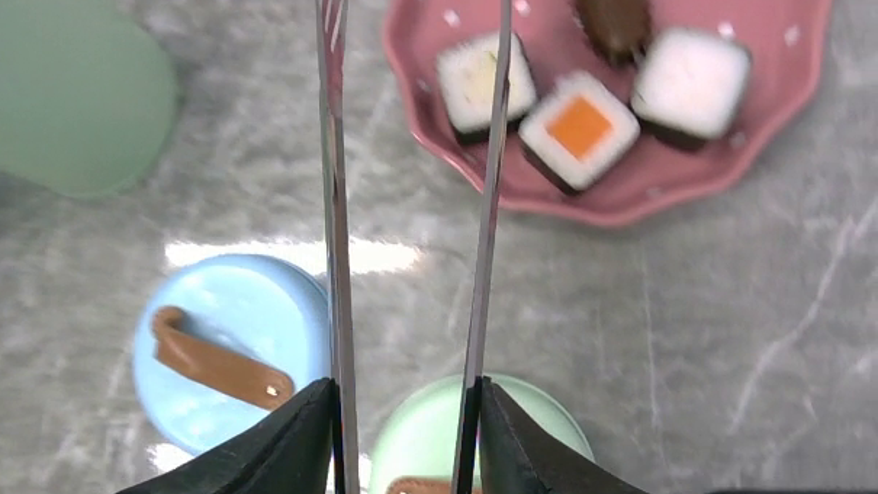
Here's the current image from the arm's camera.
Q1. To get the orange-topped square centred in the shot as soon as possible, should the camera turn right or left?
(A) left
(B) right
A1. (B) right

Q2. After a 90-degree counterclockwise rotation of the image, is the green lid positioned below or above the orange-topped square?
(A) above
(B) below
A2. (B) below

Q3. Does hugging the left side of the frame give more or less clearance from the pink plate at (780, 18) than hugging the right side?
(A) less
(B) more
A3. (B) more

Q4. Turn the image a quarter turn counterclockwise. Which of the orange-topped square or the green lid would then be further left?
(A) the green lid
(B) the orange-topped square
A4. (B) the orange-topped square

